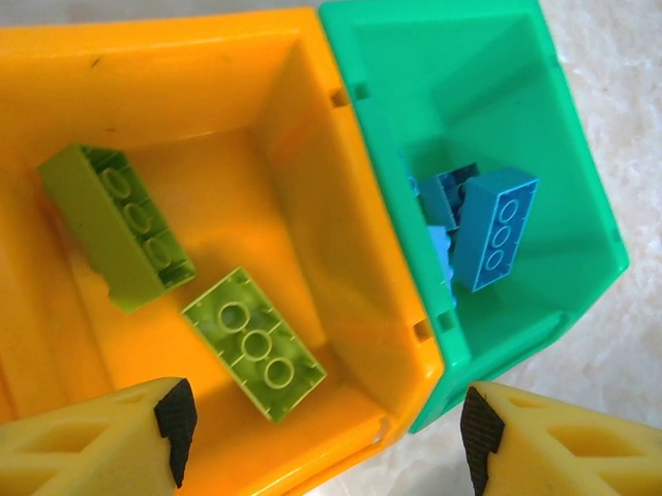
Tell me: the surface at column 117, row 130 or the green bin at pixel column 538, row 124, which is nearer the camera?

surface at column 117, row 130

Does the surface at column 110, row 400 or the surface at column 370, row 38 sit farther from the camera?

surface at column 370, row 38

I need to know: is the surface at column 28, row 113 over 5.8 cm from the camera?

yes

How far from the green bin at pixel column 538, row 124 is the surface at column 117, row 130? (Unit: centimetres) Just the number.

19.5

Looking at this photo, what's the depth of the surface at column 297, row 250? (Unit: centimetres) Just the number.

20.7

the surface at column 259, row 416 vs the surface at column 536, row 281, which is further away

surface at column 536, row 281

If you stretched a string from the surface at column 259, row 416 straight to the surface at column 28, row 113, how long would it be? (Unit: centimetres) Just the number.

15.1

